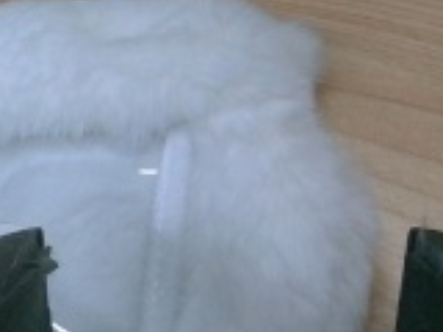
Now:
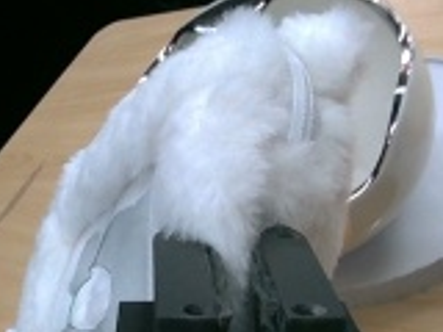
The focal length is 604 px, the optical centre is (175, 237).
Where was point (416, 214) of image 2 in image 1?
out of view
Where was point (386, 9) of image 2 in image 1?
out of view
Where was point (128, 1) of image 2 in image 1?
out of view
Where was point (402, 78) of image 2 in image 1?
out of view
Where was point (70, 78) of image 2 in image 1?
out of view
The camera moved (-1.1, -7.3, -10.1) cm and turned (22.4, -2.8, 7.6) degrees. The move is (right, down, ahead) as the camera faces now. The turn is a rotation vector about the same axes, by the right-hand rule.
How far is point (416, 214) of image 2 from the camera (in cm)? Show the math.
Same point in image 1: out of view, so can't triangulate
Estimated depth: about 27.9 cm
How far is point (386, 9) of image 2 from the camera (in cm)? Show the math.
Same point in image 1: out of view, so can't triangulate
Estimated depth: about 24.4 cm
